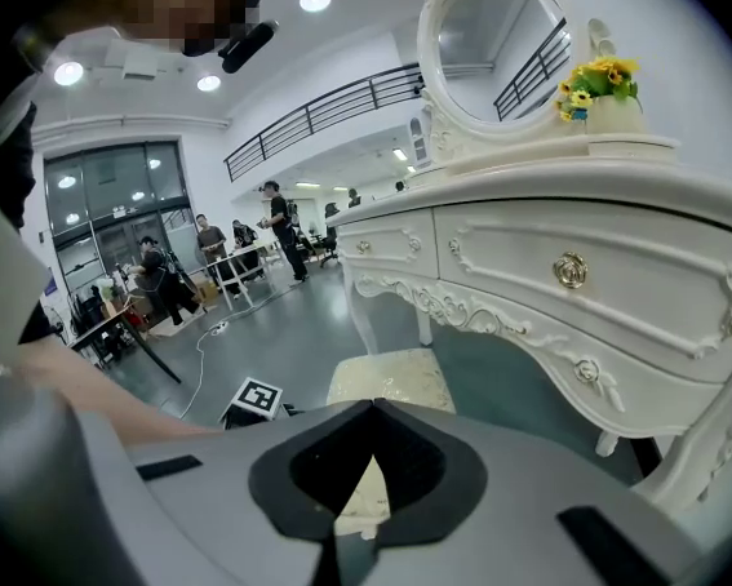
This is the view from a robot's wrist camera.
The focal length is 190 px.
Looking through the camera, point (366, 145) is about 3.68 m away.
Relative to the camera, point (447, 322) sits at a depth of 0.33 m.
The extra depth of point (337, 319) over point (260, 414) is 1.39 m.
